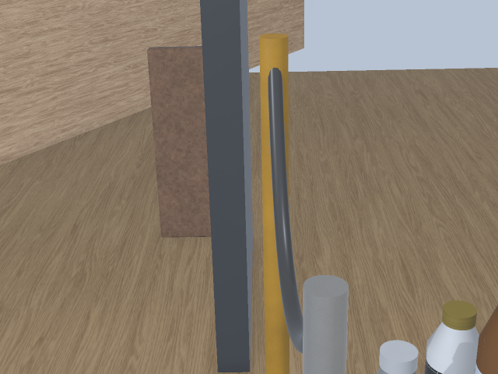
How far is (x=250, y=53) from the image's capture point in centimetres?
503.3

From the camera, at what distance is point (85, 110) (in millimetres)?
3818

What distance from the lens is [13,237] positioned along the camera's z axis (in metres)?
2.717

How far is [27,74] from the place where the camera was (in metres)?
3.459

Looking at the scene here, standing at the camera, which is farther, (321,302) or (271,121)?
(271,121)

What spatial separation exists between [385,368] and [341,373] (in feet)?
1.074

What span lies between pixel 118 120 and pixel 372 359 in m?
2.444

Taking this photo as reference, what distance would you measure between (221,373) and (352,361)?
34.8cm

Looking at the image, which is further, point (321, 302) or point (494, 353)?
point (494, 353)

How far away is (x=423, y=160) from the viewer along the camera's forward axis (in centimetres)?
334.6

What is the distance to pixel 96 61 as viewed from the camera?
3817 millimetres

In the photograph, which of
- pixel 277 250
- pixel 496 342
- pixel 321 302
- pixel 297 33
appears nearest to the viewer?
pixel 321 302

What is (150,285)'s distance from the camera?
2.367m

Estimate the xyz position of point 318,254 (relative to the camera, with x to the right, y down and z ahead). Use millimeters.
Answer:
(238, 230, 2536)

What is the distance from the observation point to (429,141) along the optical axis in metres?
3.590

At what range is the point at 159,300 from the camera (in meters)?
2.282

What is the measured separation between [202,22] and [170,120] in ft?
3.108

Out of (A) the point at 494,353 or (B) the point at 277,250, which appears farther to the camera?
(A) the point at 494,353

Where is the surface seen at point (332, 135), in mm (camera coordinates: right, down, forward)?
(418, -259, 3713)

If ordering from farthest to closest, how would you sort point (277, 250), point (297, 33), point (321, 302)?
point (297, 33), point (277, 250), point (321, 302)

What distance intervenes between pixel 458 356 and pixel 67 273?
6.438 ft

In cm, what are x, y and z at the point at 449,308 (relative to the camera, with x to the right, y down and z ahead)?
(18.2, 11.0, 67.3)

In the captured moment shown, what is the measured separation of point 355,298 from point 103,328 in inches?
29.92
